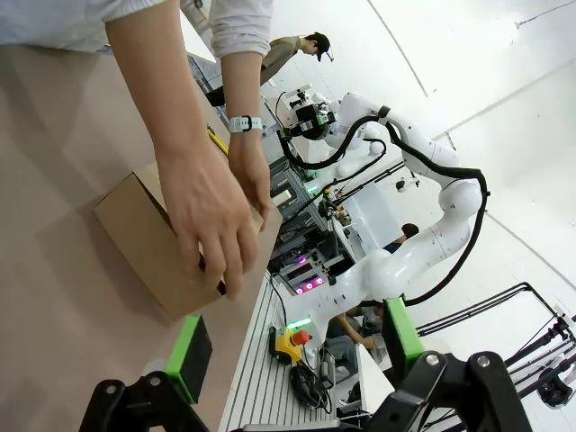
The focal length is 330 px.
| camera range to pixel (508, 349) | 6.7 ft |
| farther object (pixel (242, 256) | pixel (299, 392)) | Pixel (299, 392) |
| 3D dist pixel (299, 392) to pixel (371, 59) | 12.3 ft |
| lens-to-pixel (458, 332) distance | 8.2 ft |
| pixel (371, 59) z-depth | 11.6 ft |
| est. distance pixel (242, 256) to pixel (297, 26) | 12.7 ft |
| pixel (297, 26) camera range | 11.3 ft |
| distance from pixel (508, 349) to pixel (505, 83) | 10.7 ft |
